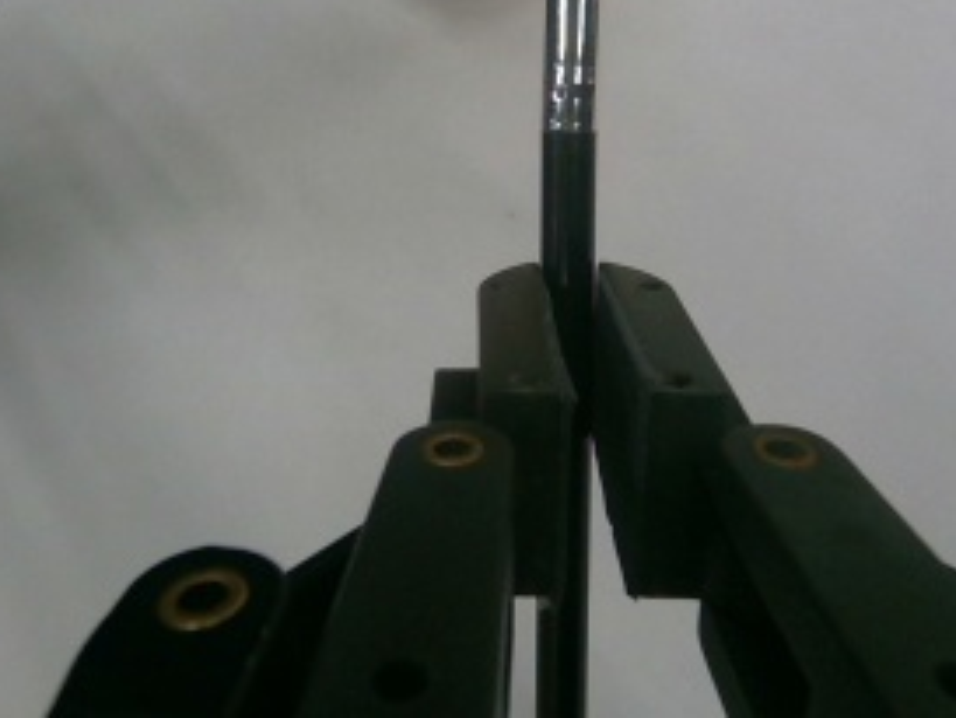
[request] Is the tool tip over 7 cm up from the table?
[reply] yes
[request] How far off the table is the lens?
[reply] 21.1 cm
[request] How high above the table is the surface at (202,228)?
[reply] 0.0 cm
